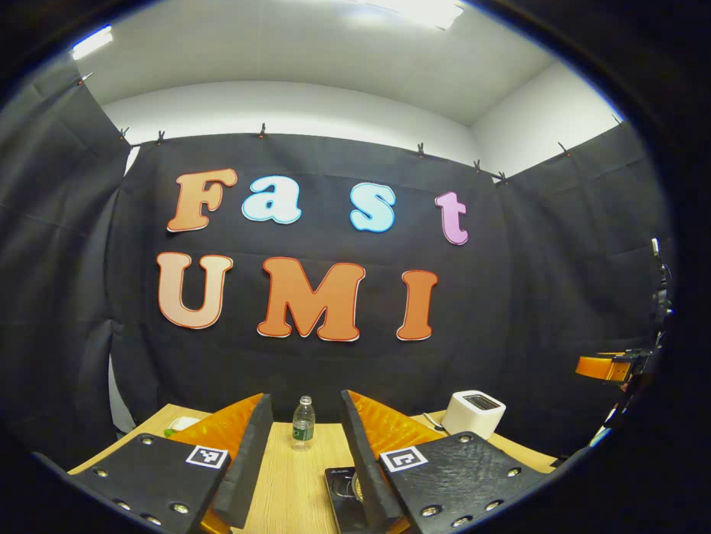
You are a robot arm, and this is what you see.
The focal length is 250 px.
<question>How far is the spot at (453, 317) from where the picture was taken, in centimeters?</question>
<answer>about 94.7 centimeters</answer>
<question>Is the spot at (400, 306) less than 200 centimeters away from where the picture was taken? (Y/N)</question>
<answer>Y</answer>
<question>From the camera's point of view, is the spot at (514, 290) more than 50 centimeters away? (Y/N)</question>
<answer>Y</answer>
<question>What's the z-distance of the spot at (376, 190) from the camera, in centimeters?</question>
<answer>about 95.6 centimeters</answer>
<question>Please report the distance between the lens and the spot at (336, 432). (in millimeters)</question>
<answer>about 667 millimeters</answer>
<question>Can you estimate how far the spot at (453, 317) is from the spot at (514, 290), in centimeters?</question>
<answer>about 32.7 centimeters</answer>
